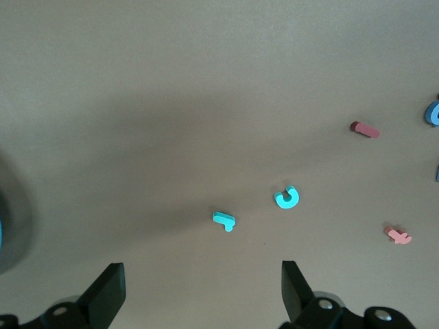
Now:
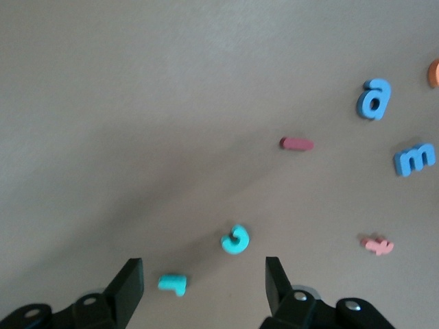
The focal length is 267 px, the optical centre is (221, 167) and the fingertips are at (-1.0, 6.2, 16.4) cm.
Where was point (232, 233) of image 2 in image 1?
[287, 191]
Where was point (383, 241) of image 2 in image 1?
[403, 233]
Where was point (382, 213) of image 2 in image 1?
[411, 209]
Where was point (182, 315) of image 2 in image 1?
[222, 248]
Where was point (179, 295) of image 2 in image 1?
[227, 231]
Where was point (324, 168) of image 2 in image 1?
[379, 157]
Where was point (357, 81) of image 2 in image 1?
[434, 89]
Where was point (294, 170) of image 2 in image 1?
[354, 152]
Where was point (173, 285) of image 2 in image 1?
[224, 221]
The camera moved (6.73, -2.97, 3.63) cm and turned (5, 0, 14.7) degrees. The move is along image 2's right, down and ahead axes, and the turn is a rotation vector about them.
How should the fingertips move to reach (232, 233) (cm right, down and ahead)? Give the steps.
Same point in image 1: (287, 191)
Lens distortion: small
Without the rotation = (287, 191) rotated by (-5, 0, -14.7) degrees = (295, 197)
Disparity in x = 295 - 232 = 63 px
Pixels from centre = 295 - 221 = 74 px
Depth = (focal length * move right - pixels from centre * move ahead) / disparity = (267 * 6.73 - 74 * 3.63) / 63 = (1796.91 - 268.62) / 63 = 1528.29 / 63 = 24.3 cm
Right of the camera = (x - centre x) * depth / focal length = (232 - 221) * 24.3 / 267 = 1.0 cm
Down from the camera = (y - centre y) * depth / focal length = (233 - 167) * 24.3 / 267 = 6.0 cm
From the fingertips = (right, down, depth) - fingertips = (1.0, 6.0, 24.3) - (-1.0, 6.2, 16.4) = (2.0, -0.2, 7.9) cm
Would the fingertips close on that exact spot? no
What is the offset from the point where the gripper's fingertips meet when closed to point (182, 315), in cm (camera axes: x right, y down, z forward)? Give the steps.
Same point in image 1: (222, 248)
Lens distortion: small
Without the rotation = (222, 248) rotated by (-5, 0, -14.7) degrees = (246, 271)
Disparity in x = 246 - 182 = 64 px
Pixels from centre = 246 - 221 = 25 px
Depth = (focal length * move right - pixels from centre * move ahead) / disparity = (267 * 6.73 - 25 * 3.63) / 64 = (1796.91 - 90.75) / 64 = 1706.16 / 64 = 26.7 cm
Right of the camera: about -4.0 cm
Down from the camera: about 15.0 cm
From the fingertips = (right, down, depth) - fingertips = (-4.0, 15.0, 26.7) - (-1.0, 6.2, 16.4) = (-3.0, 8.8, 10.3) cm
Would the fingertips close on that exact spot? no
